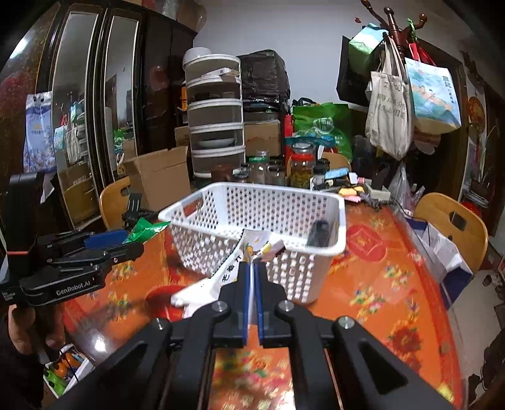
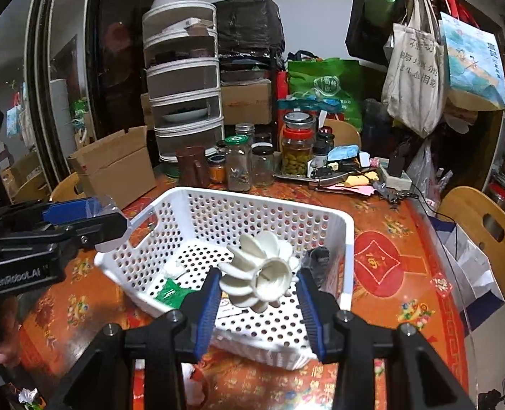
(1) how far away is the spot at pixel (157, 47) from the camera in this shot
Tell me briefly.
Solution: Approximately 49.5 centimeters.
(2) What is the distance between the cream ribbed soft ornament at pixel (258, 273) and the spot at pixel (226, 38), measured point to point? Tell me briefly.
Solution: Estimated: 112.7 centimeters.
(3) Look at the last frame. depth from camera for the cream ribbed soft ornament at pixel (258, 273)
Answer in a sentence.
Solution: That's 10.4 centimeters.
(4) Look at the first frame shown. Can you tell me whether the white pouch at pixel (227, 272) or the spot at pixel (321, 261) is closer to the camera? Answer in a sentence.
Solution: That's the white pouch at pixel (227, 272).
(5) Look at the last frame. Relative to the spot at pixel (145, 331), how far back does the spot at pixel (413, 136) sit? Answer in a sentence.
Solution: My estimate is 63.2 centimeters.
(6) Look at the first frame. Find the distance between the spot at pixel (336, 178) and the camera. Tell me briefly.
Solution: Roughly 68.7 centimeters from the viewpoint.
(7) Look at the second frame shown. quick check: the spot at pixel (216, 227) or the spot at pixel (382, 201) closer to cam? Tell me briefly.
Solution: The spot at pixel (216, 227), I think.
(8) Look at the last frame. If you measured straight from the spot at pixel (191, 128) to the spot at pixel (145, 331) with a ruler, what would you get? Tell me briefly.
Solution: About 63.2 centimeters apart.
